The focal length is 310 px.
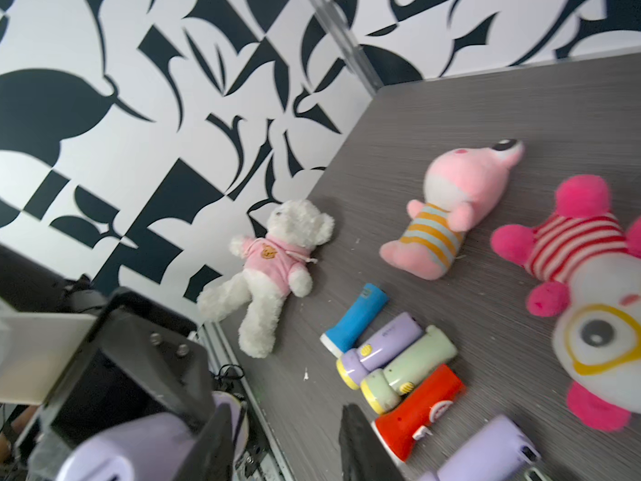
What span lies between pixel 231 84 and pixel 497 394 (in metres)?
0.698

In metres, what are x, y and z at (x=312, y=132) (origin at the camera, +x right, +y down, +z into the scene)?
(-0.027, -0.264, 0.806)

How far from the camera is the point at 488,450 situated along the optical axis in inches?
11.68

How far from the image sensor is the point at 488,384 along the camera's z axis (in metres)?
0.356

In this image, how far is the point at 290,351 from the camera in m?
0.566

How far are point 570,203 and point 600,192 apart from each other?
0.073ft

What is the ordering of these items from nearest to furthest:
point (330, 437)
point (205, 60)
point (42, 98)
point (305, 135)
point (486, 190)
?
1. point (486, 190)
2. point (330, 437)
3. point (42, 98)
4. point (205, 60)
5. point (305, 135)

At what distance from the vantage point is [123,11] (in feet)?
1.758

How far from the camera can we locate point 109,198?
1.985 feet

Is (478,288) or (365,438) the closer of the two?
(365,438)

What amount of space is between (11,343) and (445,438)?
395 mm

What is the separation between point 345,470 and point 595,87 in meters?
0.579

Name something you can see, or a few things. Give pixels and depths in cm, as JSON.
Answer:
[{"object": "flashlight", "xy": [122, 468], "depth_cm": 9.8}]

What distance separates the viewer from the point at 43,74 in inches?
19.72

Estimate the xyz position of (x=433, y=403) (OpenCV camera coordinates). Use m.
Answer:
(0.120, 0.165, 0.343)

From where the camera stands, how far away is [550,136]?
0.460 m

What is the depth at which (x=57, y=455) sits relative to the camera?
0.142 m

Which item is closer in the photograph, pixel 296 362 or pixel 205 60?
pixel 296 362
